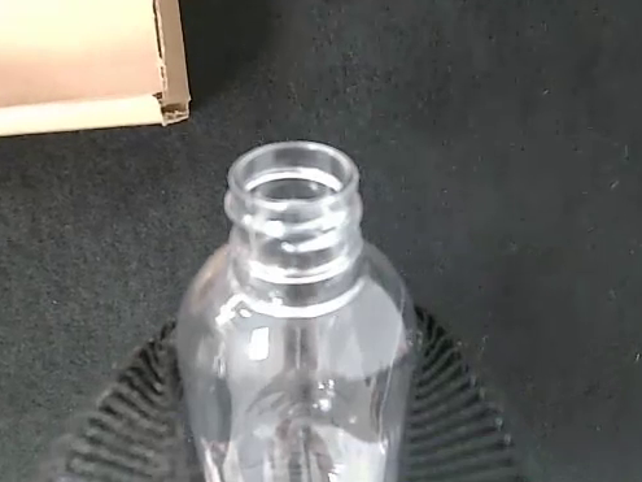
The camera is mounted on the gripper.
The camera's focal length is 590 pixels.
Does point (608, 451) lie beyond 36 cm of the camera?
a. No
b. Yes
a. No
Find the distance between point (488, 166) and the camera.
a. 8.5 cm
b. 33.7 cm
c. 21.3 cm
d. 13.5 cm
c. 21.3 cm
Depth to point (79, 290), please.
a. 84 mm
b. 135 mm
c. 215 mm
c. 215 mm
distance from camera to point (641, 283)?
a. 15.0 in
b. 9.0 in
b. 9.0 in
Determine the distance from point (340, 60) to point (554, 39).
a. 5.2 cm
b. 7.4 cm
b. 7.4 cm
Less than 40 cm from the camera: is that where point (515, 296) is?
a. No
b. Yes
b. Yes
